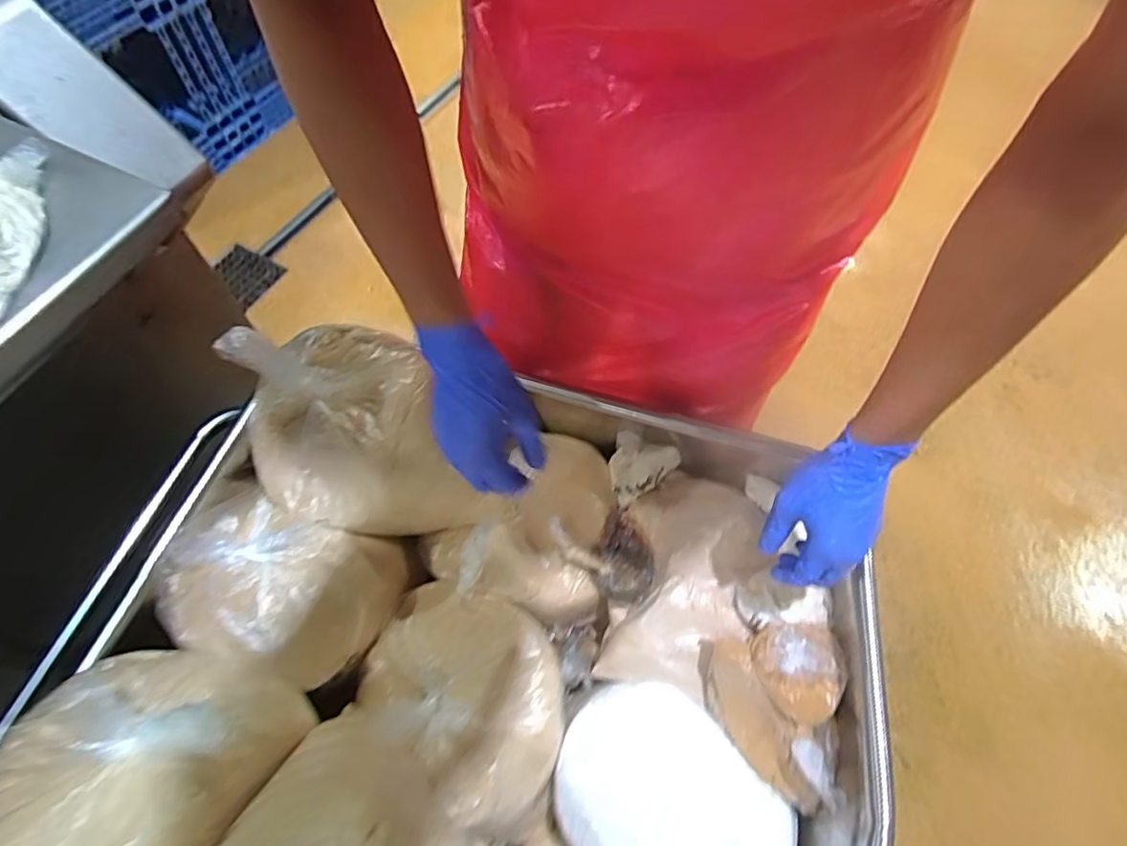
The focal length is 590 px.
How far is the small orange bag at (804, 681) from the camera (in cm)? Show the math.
Edge pixels: (798, 622), (798, 725)
Real size ≈ 9.8 cm
Size in the image = 725 - 622 = 103 px
Distance = focal length × real size / size in the image = 590 × 9.8 / 103 = 56.1 cm
